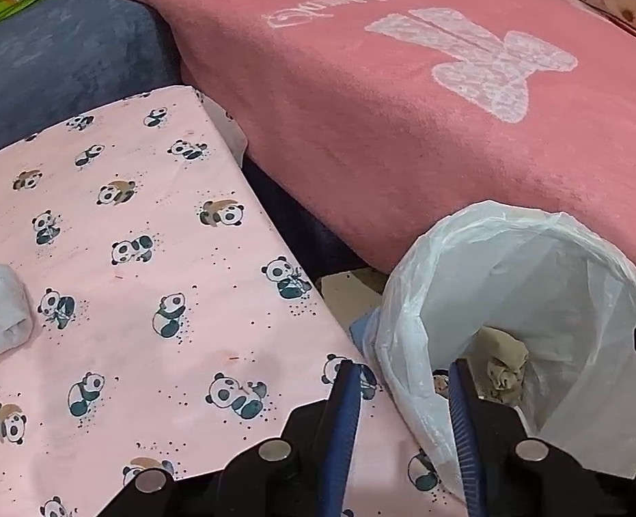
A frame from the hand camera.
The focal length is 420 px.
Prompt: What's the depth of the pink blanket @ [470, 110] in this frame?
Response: ~0.360 m

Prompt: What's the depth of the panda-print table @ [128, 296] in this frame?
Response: ~0.278 m

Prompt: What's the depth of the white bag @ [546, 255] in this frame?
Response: ~0.339 m

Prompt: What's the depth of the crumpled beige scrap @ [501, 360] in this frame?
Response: ~0.404 m

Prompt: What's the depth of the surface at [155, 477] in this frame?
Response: ~0.074 m

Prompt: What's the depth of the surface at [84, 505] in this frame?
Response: ~0.193 m

